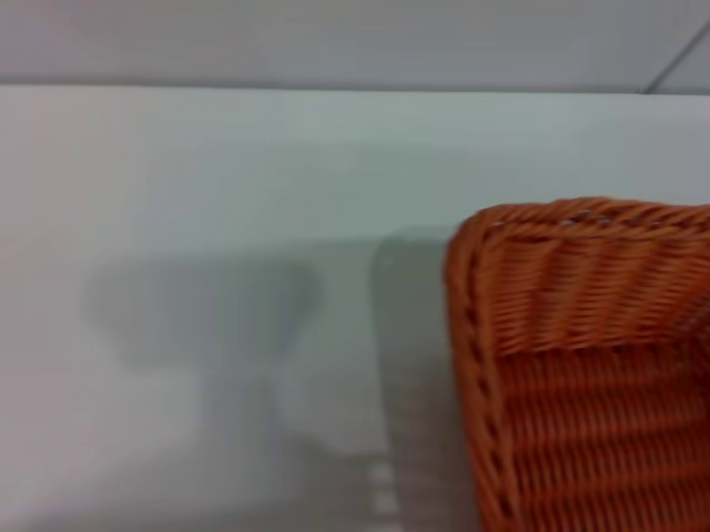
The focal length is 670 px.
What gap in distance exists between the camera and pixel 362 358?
1.115 feet

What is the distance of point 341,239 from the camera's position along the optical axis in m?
0.366

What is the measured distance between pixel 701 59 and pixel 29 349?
16.18 inches

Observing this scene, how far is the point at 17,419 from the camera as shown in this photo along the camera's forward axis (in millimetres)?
299

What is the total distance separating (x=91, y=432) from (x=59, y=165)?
14.1cm

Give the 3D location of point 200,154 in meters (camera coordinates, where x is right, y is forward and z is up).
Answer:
(-0.081, 0.371, 0.063)

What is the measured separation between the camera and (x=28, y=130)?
1.178 feet

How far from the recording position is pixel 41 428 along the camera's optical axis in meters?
0.299

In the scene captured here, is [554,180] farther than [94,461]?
Yes

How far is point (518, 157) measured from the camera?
0.412 metres

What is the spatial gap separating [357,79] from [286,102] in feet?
0.141

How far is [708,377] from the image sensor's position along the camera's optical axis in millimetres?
365

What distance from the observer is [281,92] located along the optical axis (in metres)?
0.391

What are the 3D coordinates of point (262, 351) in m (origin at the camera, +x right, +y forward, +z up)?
(-0.042, 0.331, -0.041)

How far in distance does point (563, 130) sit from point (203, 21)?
228mm

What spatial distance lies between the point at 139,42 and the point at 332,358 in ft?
0.612

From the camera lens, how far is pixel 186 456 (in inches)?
12.01

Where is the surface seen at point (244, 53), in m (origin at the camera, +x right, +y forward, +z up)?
(-0.054, 0.357, 0.113)

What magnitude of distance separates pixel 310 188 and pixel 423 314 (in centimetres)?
9.4
